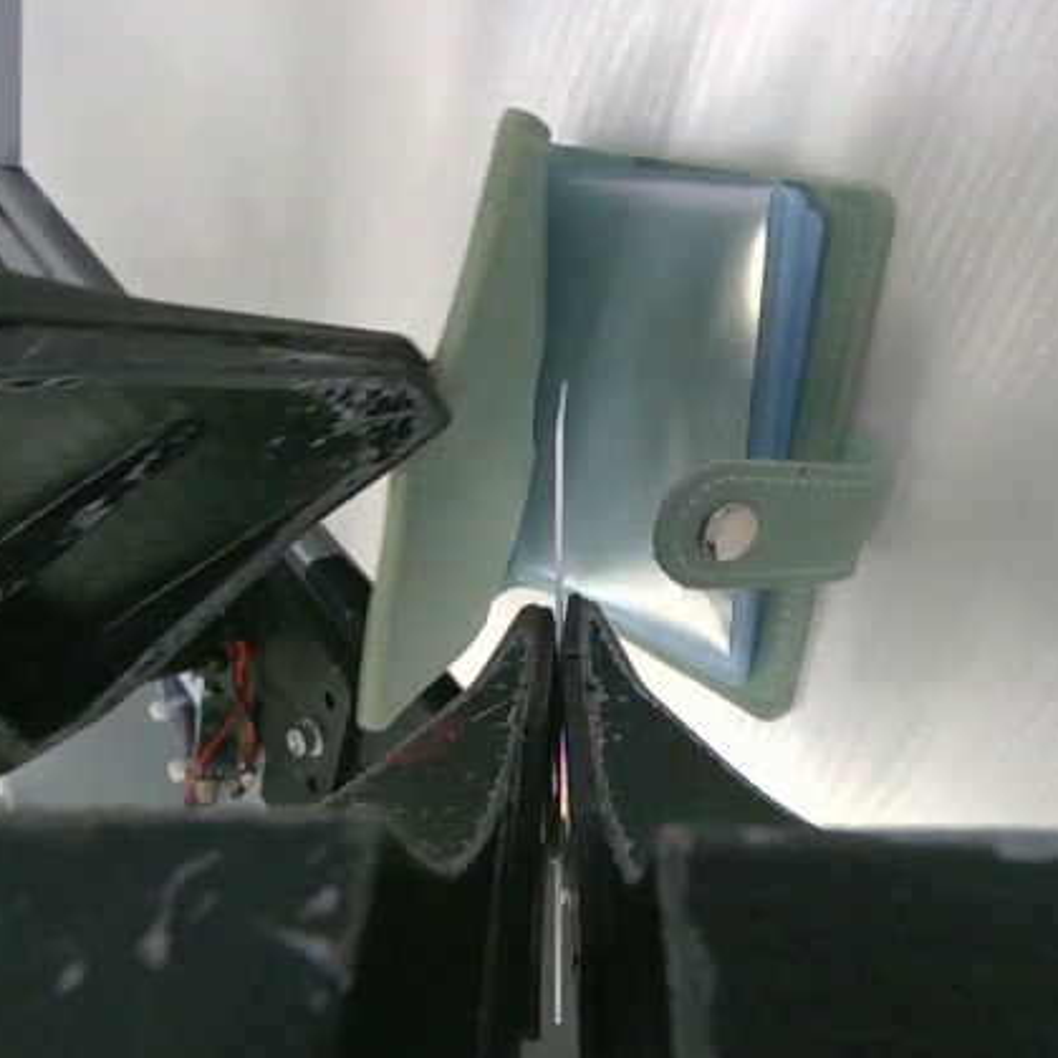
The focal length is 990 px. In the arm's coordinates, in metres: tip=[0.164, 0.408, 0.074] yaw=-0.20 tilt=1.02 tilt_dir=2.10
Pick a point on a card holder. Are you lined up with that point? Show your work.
Card holder: pixel (743, 498)
Going straight down, the gripper lands at: (799, 555)
Gap right in the image ≈ 0.016 m, ignoring height (the point only appears left of the landing spot because of the viewpoint)
Gap up in the image ≈ 0.017 m
Image right, in the arm's axes = (cos(yaw), sin(yaw)) = (cos(-0.20), sin(-0.20)) = (0.980, -0.199)
Image up, in the arm's axes = (-sin(yaw), cos(yaw)) = (0.199, 0.980)
Move = gap right × image right + gap up × image up = 0.016 × (0.980, -0.199) + 0.017 × (0.199, 0.980) = (0.019, 0.013) m
New position = tip + move = (0.164, 0.408) + (0.019, 0.013) = (0.183, 0.421) m
Distance to move = √(0.019² + 0.013²) = 0.023 m
Lined up (within 0.02 m)? 0.023 ≥ 0.02, so no
